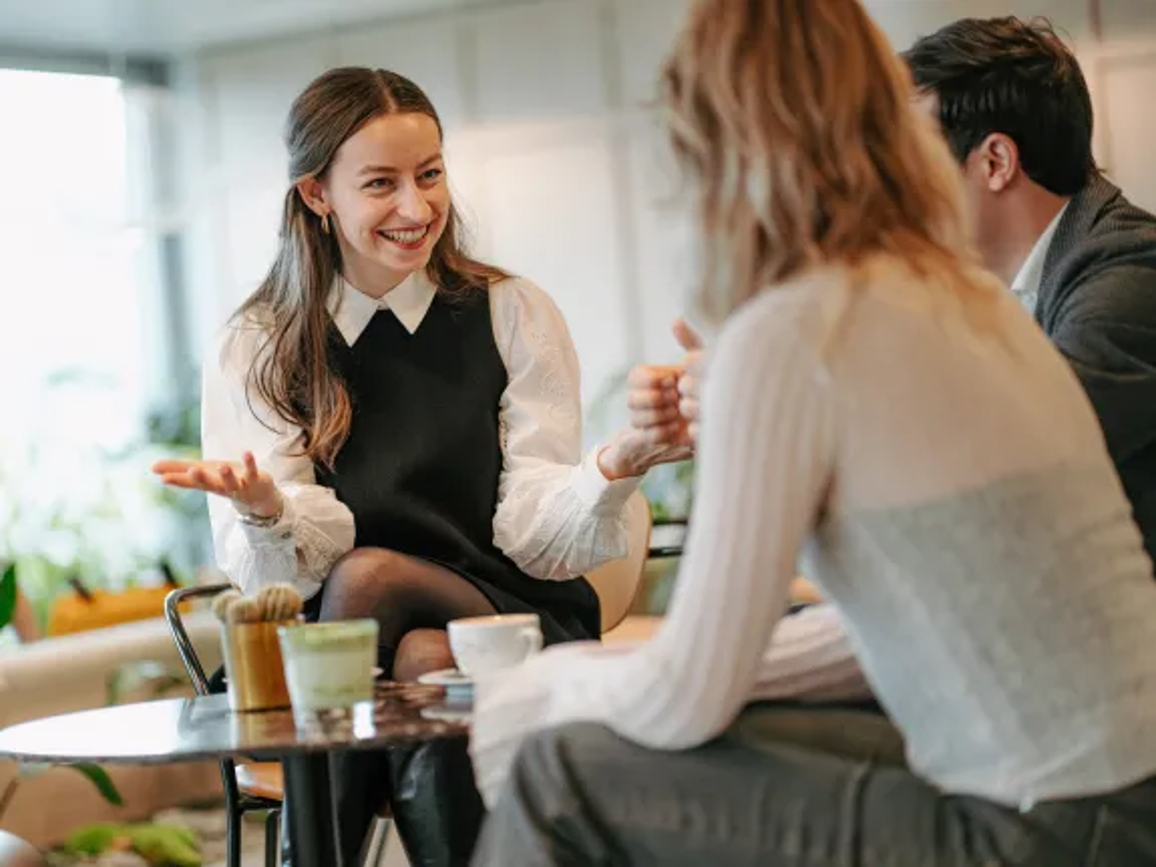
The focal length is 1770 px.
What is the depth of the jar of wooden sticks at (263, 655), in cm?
204.3
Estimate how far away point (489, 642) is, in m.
1.948
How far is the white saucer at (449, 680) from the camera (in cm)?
198.3
